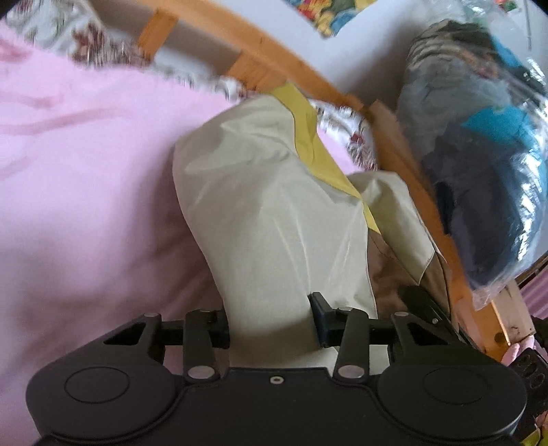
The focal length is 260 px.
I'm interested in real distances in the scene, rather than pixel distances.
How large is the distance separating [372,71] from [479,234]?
514 mm

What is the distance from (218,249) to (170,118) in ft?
0.765

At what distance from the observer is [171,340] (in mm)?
89

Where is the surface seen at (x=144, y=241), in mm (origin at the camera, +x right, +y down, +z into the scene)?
(-113, 4, 198)

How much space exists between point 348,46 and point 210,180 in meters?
0.596

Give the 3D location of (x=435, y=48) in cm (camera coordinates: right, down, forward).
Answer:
(36.0, -42.4, 37.7)

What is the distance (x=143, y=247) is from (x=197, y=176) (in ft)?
0.314

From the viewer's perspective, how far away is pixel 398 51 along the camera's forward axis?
0.517 m

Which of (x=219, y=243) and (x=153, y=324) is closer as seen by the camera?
(x=153, y=324)

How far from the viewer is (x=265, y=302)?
118 mm

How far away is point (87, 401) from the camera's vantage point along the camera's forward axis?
1.50 inches

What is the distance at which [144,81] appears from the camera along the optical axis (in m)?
0.281

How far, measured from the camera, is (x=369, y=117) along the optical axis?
0.607 m

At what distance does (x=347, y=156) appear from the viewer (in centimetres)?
43.6

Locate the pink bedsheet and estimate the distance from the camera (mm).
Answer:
(89, 192), 168 mm

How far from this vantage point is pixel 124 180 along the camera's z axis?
0.199 meters

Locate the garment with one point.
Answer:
(274, 220)

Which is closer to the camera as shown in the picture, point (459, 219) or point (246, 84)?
point (459, 219)

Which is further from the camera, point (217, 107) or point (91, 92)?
point (217, 107)
